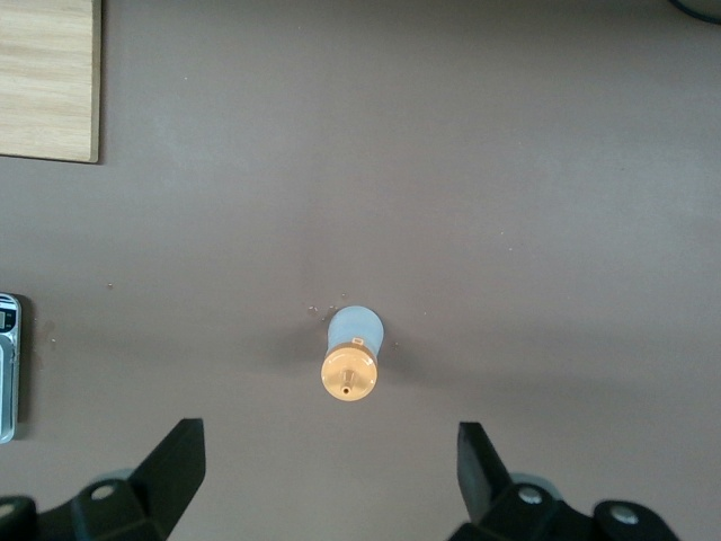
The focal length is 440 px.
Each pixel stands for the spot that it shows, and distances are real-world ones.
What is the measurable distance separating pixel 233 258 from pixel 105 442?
1.048ft

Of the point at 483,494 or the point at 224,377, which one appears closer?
the point at 483,494

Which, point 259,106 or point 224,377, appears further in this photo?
point 224,377

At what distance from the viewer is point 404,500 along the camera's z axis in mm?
599

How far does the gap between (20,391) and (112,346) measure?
5.79 inches

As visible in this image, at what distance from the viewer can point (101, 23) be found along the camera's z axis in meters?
0.529

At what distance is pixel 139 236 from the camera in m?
0.562

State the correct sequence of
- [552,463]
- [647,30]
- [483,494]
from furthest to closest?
[552,463]
[647,30]
[483,494]

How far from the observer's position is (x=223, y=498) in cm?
60.5

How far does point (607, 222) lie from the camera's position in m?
0.545

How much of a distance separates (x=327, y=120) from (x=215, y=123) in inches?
5.50

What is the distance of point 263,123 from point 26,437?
0.542 metres

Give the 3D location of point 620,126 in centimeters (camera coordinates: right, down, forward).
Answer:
(31.5, -17.9, 53.1)

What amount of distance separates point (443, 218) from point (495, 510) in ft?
1.541

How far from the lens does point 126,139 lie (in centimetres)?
54.7

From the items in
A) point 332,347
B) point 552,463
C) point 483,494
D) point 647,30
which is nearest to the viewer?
point 483,494

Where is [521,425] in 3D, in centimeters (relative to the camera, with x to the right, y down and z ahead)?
(21.1, 20.5, 58.1)

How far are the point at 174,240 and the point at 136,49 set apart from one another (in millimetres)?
239

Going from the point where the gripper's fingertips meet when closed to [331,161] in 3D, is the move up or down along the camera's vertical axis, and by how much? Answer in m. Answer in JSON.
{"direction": "up", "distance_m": 0.198}

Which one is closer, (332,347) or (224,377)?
(332,347)

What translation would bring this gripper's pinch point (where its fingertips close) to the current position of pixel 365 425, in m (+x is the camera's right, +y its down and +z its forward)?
(0.014, 0.147, 0.423)

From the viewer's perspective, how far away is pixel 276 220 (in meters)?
0.555

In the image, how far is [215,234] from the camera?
55.9 centimetres

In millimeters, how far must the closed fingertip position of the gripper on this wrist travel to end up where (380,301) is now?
403

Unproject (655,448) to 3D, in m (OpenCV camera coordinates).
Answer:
(0.392, 0.236, 0.581)

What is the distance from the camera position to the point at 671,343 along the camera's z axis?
563mm

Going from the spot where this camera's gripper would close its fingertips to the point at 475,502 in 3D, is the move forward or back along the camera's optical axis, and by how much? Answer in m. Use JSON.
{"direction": "back", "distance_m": 0.037}
